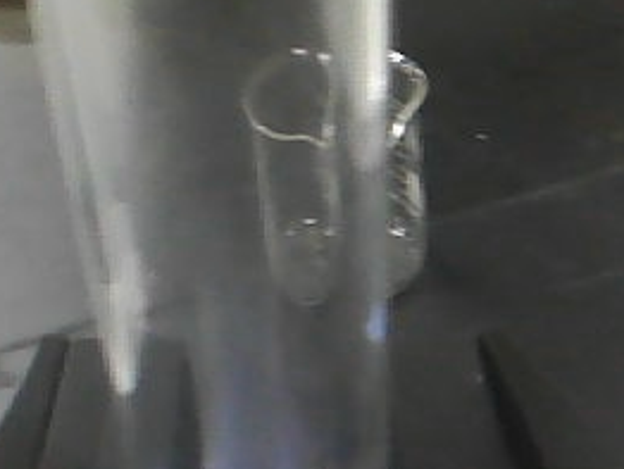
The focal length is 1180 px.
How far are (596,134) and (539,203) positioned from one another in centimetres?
7.4

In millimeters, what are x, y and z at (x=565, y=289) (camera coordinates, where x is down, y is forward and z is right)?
(25, 552, 117)

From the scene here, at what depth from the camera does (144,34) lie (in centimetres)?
7.7

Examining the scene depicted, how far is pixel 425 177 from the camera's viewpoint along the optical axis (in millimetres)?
626

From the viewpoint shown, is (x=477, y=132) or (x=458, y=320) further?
(x=477, y=132)

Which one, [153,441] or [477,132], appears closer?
[153,441]

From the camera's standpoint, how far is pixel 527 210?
0.60 meters

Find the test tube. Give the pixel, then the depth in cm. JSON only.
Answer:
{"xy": [225, 167], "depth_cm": 8.5}

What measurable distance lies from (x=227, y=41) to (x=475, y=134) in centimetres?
58.7

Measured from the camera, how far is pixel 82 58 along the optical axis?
7.9cm

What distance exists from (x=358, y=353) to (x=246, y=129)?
0.071 ft

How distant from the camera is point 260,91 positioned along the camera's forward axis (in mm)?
83

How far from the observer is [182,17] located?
0.08m

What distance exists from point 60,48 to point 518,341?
0.46 metres

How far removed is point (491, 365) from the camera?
0.341 feet

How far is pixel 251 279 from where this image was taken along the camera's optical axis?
90 mm

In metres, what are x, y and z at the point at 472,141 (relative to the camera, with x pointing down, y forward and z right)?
(-0.051, 0.650, 0.089)

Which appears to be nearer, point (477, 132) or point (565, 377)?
point (565, 377)
